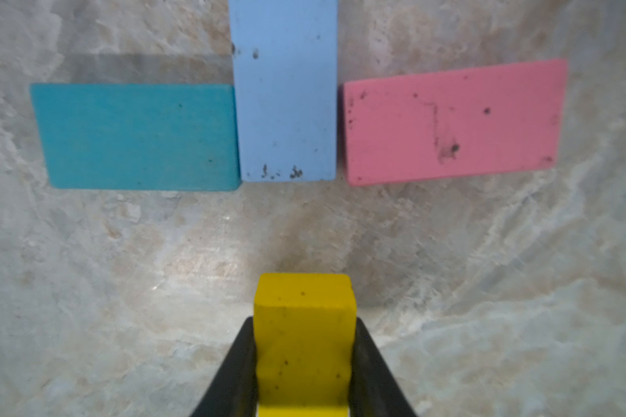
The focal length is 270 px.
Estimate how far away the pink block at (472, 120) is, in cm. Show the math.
Actual span ≈ 6.1 cm
Edge pixels: (343, 132), (561, 113)
Span in pixels = √((561 − 343)² + (132 − 113)²) = 219 px
Distance = focal length × actual span / span in pixels = 270 × 6.1 / 219 = 7.5 cm
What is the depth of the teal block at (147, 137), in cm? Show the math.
Actual span ≈ 5.9 cm
Edge pixels: (40, 137), (236, 137)
Span in pixels = 236 − 40 = 196 px
Distance = focal length × actual span / span in pixels = 270 × 5.9 / 196 = 8.1 cm
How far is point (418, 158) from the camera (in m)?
0.079
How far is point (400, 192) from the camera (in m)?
0.097
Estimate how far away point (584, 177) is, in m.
0.095
